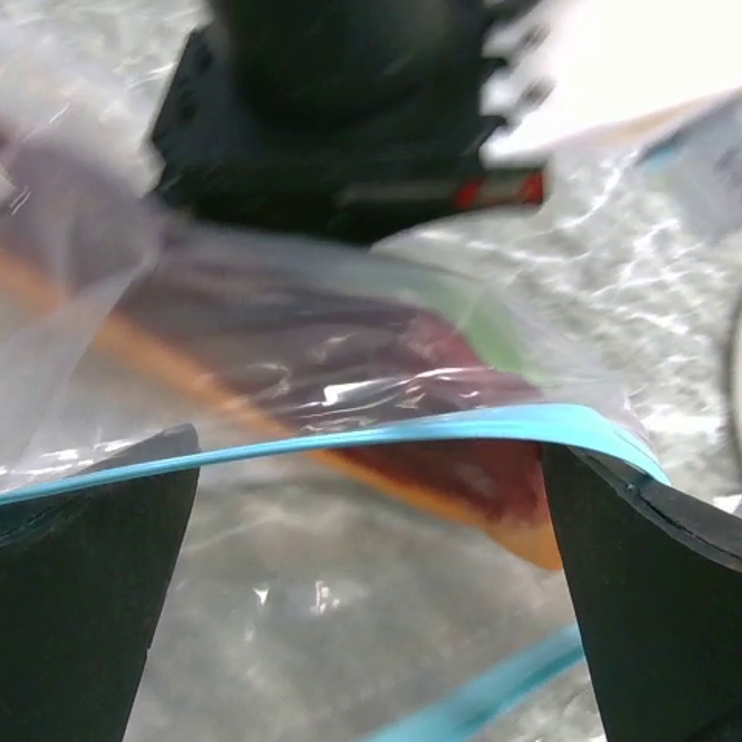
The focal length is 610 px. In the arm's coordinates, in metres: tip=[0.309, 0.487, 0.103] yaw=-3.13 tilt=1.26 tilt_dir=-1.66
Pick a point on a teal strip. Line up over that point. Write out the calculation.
Teal strip: pixel (503, 688)
Going straight down, the gripper lands at: (308, 497)
Offset right in the picture ≈ 0.077 m
Offset up in the picture ≈ -0.067 m
Picture right, in the arm's axes = (cos(yaw), sin(yaw)) = (cos(-3.13), sin(-3.13)) = (-1.000, -0.012)
Picture up, in the arm's axes = (-sin(yaw), cos(yaw)) = (0.012, -1.000)
Move = offset right · picture right + offset up · picture up = 0.077 · (-1.000, -0.012) + (-0.067) · (0.012, -1.000) = (-0.078, 0.066) m
New position = tip + move = (0.309, 0.487) + (-0.078, 0.066) = (0.231, 0.553) m
Length of the move = √((-0.078)² + 0.066²) = 0.102 m
Lined up before the move (within 0.02 m)? 0.102 ≥ 0.02, so no
